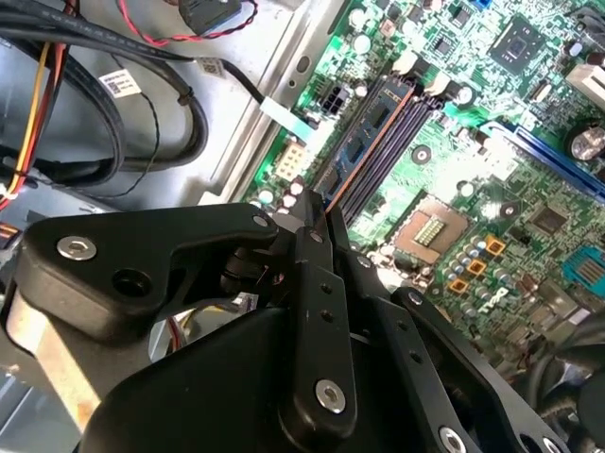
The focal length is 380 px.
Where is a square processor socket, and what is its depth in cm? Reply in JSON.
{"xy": [429, 231], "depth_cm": 24.7}
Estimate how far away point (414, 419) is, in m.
0.065
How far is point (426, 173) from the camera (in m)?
0.228
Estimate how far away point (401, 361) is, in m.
0.077
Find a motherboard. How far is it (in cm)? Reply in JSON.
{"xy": [455, 115], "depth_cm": 21.2}
